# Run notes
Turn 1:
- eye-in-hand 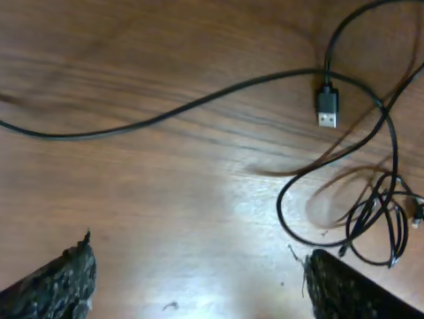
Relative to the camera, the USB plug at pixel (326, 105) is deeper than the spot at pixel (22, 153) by 3.2 cm.
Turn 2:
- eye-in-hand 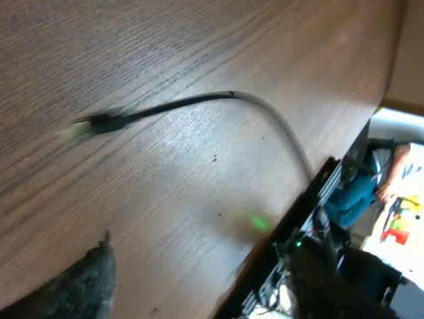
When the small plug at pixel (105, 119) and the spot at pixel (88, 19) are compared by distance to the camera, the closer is the spot at pixel (88, 19).
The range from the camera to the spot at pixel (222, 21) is 22.7 cm.
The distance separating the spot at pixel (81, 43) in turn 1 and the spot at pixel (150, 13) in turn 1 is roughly 4.0 cm.
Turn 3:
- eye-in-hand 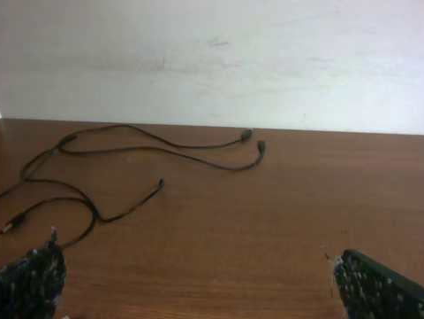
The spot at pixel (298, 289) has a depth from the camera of 28.0 cm.
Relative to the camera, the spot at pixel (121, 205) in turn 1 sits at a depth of 20.8 cm.
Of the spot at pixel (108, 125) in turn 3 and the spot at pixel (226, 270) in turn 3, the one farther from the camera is the spot at pixel (108, 125) in turn 3.
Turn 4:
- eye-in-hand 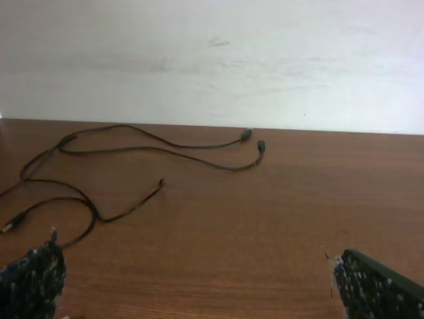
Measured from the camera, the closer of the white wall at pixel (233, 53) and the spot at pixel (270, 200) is the spot at pixel (270, 200).
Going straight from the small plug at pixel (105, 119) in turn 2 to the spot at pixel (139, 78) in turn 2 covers 3.5 cm.
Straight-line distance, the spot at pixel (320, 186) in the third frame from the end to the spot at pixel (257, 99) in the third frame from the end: 28.8 cm.
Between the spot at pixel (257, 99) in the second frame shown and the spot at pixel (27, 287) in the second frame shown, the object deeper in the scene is the spot at pixel (257, 99) in the second frame shown.
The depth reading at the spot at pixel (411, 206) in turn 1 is 30.0 cm.
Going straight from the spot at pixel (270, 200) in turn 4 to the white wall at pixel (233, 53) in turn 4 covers 30.8 cm.
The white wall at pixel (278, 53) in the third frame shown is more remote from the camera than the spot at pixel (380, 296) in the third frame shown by 47.2 cm.
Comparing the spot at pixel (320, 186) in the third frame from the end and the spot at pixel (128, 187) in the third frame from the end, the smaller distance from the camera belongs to the spot at pixel (128, 187) in the third frame from the end.
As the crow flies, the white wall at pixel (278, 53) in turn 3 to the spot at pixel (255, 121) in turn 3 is 14.3 cm.
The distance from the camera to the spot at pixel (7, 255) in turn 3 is 31.2 cm.
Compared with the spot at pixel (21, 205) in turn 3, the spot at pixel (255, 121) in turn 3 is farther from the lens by 23.4 cm.
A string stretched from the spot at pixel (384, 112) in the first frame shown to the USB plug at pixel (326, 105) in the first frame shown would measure 6.0 cm.
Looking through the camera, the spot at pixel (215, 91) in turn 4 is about 59.9 cm away.
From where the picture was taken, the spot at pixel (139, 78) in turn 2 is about 18.7 cm away.
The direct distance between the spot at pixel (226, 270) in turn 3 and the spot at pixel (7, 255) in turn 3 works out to 24.3 cm.
